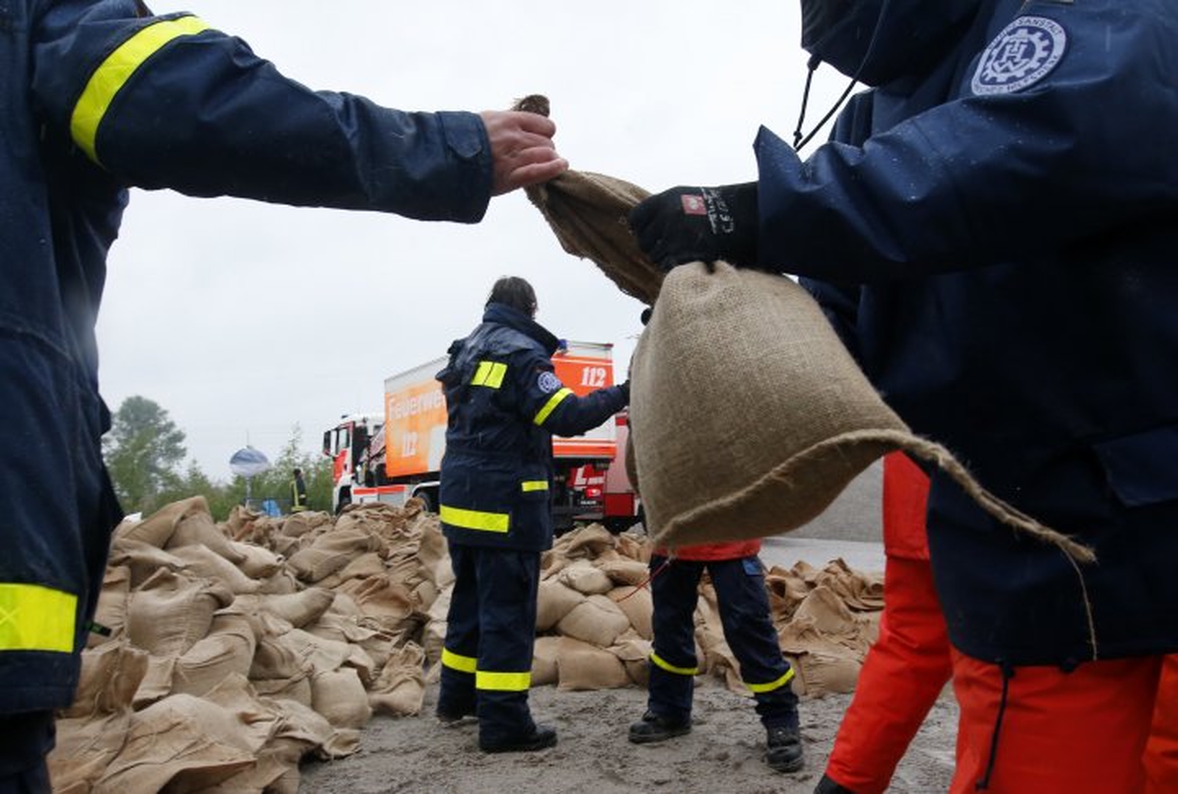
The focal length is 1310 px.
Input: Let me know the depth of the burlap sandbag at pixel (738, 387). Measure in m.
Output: 1.298 metres.
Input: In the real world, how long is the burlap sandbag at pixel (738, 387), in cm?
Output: 77.5 centimetres.
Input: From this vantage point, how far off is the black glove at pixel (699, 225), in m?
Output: 1.349 metres.
